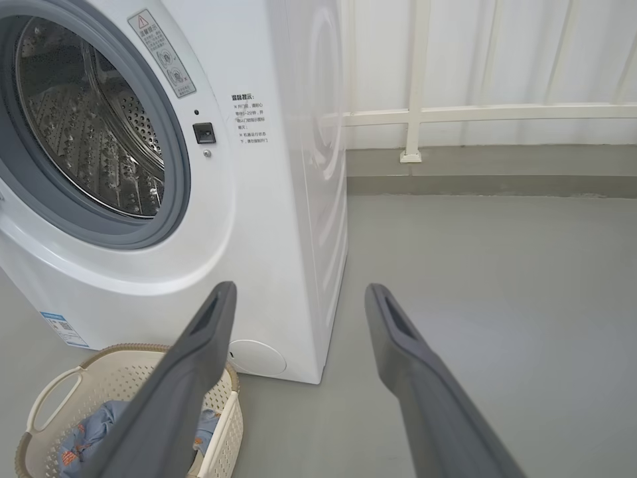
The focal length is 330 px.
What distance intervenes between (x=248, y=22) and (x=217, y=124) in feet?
0.33

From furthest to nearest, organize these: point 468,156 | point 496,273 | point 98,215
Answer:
point 468,156, point 496,273, point 98,215

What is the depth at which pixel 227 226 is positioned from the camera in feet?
1.31

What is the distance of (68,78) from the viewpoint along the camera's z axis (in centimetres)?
51.0

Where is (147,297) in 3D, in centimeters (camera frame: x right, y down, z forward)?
(-27.0, 9.3, 50.0)

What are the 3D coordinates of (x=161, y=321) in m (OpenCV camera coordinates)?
(-0.263, 0.138, 0.532)

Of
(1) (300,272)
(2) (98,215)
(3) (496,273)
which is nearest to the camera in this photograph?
(1) (300,272)

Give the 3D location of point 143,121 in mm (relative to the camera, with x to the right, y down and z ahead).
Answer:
(-353, -237, 635)

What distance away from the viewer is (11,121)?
41.4cm

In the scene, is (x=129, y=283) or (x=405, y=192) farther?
(x=405, y=192)

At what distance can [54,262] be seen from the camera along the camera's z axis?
19.63 inches

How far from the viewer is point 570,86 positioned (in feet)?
3.12

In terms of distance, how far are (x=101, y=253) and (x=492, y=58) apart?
107.8 cm

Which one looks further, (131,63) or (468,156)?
(468,156)

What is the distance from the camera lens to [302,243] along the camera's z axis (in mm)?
386

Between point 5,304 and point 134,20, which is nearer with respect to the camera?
point 134,20

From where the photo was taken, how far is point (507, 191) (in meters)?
1.03

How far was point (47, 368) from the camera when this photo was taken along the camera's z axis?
2.095 feet

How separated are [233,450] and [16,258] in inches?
18.72

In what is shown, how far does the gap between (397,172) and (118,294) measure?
865 mm

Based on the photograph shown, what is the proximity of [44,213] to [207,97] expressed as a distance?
1.124 feet

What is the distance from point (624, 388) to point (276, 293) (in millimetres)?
557

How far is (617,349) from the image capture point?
58.6cm
